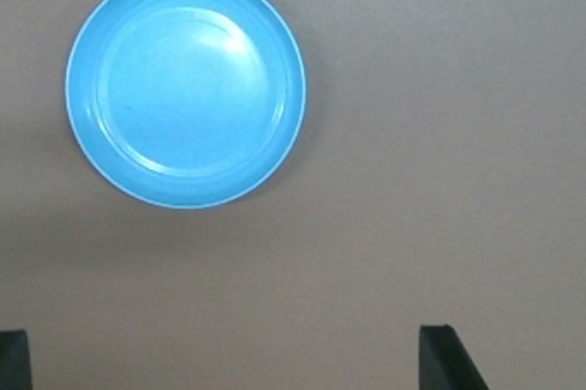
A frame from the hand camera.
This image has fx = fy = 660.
> Break down the path from the hand to the plate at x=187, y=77 into its three gripper-frame parts. Report lengths in millimeters. A rough figure will do.
Using the gripper's own axes, the move from the fingertips to the plate is 54mm to the left, 31mm up and 400mm forward.
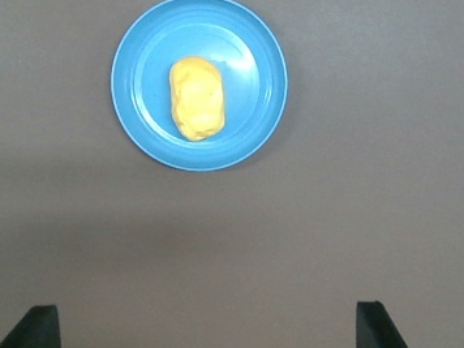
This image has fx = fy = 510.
> Break down the path from the hand to the yellow potato into its three gripper-frame parts. Report lengths in millimeters. A rough figure will do.
Using the gripper's own axes, the move from the fingertips to the yellow potato is 34mm to the left, 63mm up and 384mm forward.
